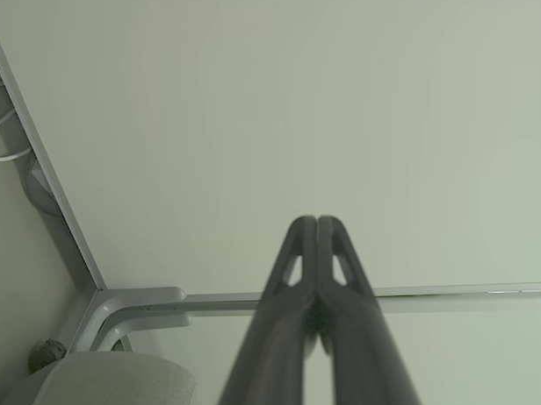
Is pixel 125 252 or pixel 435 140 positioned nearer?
pixel 435 140

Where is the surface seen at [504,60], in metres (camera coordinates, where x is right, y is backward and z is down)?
(0.355, -0.608, -0.218)

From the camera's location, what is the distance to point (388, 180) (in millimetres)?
739

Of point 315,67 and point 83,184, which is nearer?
point 315,67

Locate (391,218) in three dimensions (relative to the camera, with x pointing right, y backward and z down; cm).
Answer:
(22.7, -78.2, 3.0)

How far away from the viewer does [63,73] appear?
69.4cm

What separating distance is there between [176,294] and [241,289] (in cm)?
13.8

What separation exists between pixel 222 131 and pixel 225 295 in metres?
0.374

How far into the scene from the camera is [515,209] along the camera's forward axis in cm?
74.5

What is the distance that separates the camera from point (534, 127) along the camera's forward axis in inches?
25.90

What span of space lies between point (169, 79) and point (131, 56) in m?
0.061

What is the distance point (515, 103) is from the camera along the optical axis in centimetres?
64.0

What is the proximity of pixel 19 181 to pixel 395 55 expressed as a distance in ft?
2.279

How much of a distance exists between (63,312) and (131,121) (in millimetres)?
467

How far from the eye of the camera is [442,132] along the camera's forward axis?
0.681m

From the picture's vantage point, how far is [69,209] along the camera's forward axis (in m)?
0.838

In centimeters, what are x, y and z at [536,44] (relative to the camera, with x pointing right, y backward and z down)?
(39.6, -59.0, -23.8)

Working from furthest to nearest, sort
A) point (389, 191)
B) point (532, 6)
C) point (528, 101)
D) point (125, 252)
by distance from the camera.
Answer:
point (125, 252) > point (389, 191) > point (528, 101) > point (532, 6)

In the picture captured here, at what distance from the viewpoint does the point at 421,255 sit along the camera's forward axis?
2.697ft

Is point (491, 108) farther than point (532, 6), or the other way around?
point (491, 108)

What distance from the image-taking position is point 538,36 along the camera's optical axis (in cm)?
58.3

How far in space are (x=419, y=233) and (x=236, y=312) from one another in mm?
425

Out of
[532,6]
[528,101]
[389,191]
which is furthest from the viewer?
[389,191]
